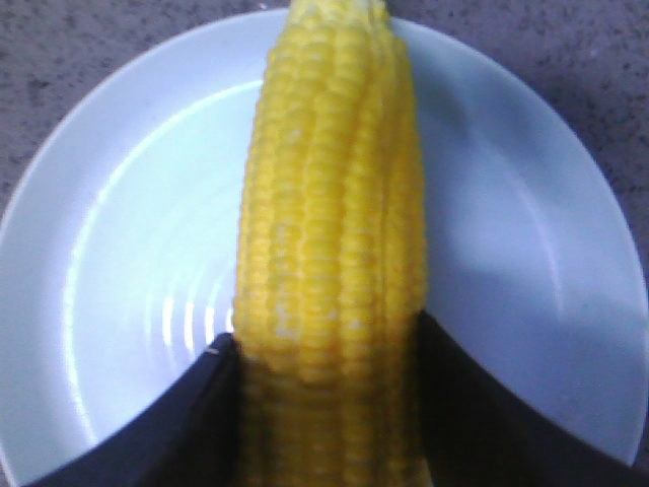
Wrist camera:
left shift needed to align gripper with the plate at pixel (120, 223)?
yes

In tool terms, how much left/right and up/down until the tool tip points at the corn at pixel (332, 263)? Answer in a sentence.
To point right at the corn at pixel (332, 263), I need to shift 0.1 centimetres left and 2.9 centimetres up.

remaining TCP advance to the plate at pixel (120, 223)? Answer in a sentence.
To be level with the plate at pixel (120, 223), the gripper must still advance 5.8 centimetres.

